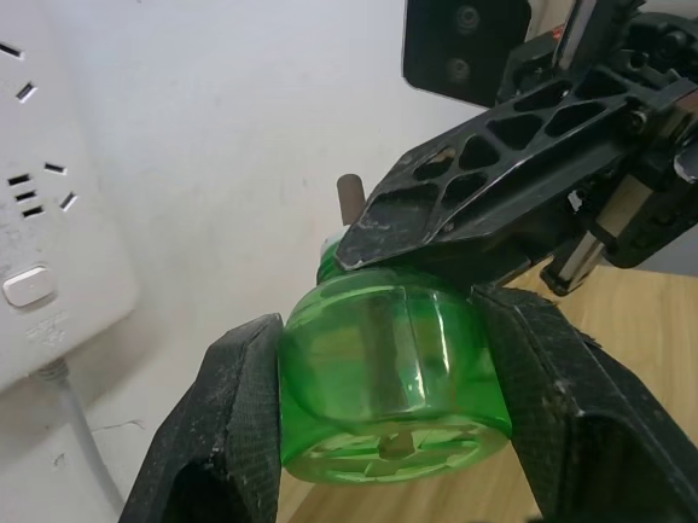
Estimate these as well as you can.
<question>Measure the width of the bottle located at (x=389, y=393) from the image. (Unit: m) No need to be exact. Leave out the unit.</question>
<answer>0.04</answer>
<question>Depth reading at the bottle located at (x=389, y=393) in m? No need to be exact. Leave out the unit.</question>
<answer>0.08</answer>
